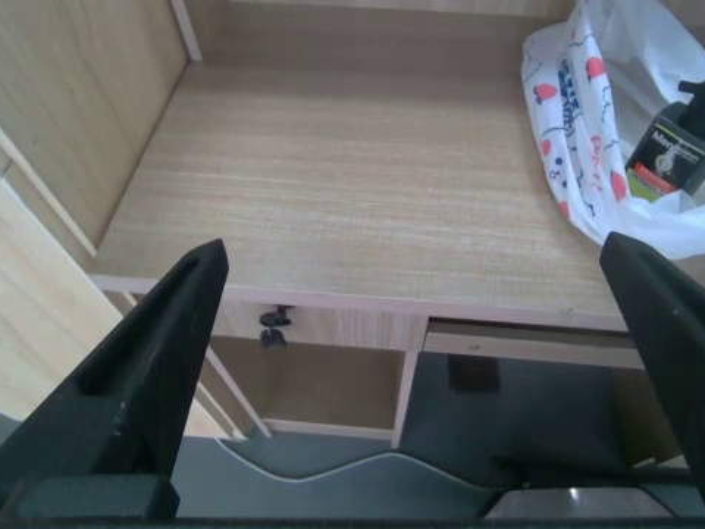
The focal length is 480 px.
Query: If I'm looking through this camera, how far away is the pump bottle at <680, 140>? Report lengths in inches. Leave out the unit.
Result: 15.4
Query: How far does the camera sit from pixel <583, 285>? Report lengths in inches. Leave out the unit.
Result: 16.3
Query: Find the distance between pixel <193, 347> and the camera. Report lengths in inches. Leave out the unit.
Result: 4.2
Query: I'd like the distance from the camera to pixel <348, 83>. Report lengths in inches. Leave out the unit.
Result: 22.3
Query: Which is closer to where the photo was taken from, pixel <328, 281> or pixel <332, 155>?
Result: pixel <328, 281>
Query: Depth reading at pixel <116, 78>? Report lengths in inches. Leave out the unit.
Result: 17.9
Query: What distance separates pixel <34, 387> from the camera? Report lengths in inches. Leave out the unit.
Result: 29.5
